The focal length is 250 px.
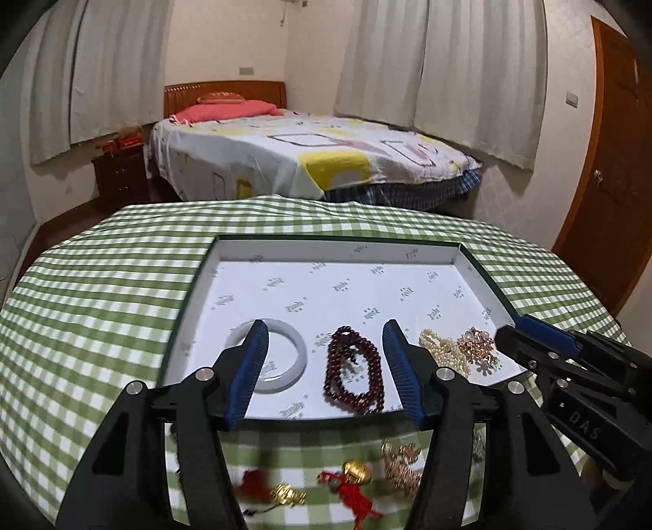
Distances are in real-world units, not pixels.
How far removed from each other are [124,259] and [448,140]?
176.2 cm

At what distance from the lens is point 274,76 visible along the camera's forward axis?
7.284 ft

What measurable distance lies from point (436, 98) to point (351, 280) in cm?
170.2

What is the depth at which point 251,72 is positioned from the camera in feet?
6.617

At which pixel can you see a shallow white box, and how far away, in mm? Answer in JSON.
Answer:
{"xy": [326, 252], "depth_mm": 306}

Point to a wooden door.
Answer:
(611, 162)

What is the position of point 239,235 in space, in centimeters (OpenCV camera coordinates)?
(-10.2, -3.2, 28.3)

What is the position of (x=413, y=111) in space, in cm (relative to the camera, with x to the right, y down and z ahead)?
(64.3, -111.1, 152.6)

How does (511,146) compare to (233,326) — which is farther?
(511,146)

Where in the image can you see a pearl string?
(446, 347)

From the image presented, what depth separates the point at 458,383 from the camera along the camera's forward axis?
67 mm

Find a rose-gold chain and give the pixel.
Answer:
[401,465]

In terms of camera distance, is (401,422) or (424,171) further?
(424,171)

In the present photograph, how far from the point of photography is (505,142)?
1127mm

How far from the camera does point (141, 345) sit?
0.179 m

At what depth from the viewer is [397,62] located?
134.5 centimetres

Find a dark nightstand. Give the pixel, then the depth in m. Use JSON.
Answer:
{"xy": [118, 175], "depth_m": 1.348}

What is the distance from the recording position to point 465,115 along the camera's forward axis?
121.3 cm

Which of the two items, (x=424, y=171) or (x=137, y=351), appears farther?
(x=424, y=171)

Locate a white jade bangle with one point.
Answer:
[299, 347]

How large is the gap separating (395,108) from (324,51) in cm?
112.0

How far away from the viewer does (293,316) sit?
235 millimetres

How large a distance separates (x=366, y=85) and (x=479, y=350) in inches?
81.39
